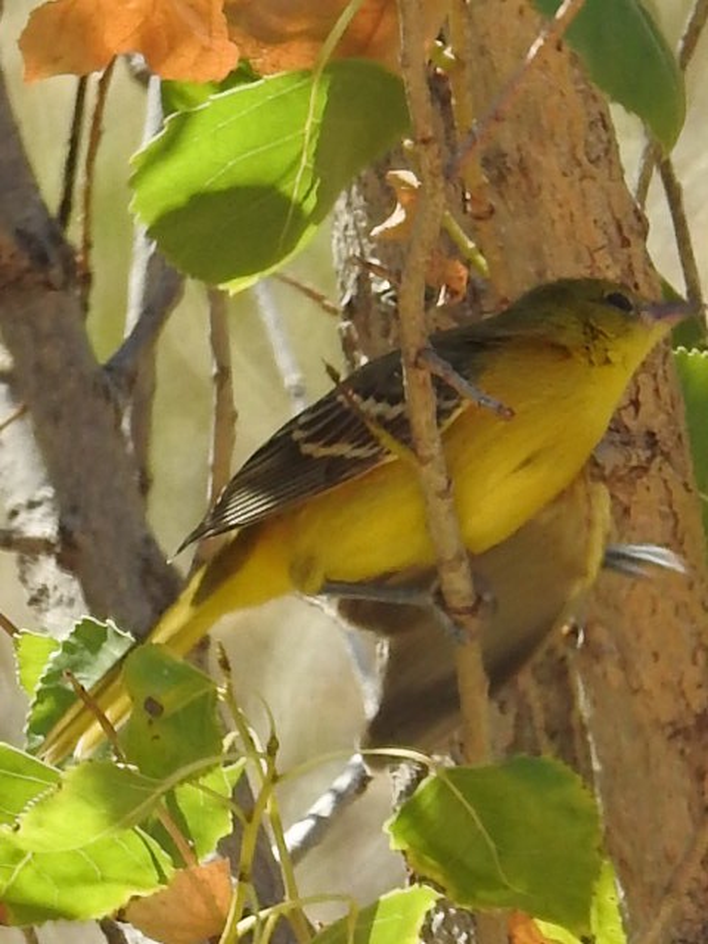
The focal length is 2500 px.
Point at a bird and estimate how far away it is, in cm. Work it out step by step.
Position in the image: (373, 478)
Edges: (42, 752), (679, 301)
Apparent size = sqrt((679 - 42)**2 + (752 - 301)**2) = 780 px
True size ~ 19.1 cm
Depth = focal length * true size / apparent size = 2500 * 19.1 / 780 = 61.2 cm
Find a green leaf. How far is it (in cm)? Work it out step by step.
Position in the image: (263, 165)
Edges: (154, 236), (398, 80)
Apparent size = sqrt((398 - 154)**2 + (236 - 80)**2) = 290 px
True size ~ 5.9 cm
Depth = focal length * true size / apparent size = 2500 * 5.9 / 290 = 50.9 cm
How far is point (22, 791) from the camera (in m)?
0.485
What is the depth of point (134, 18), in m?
0.470
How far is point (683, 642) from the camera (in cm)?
59.0
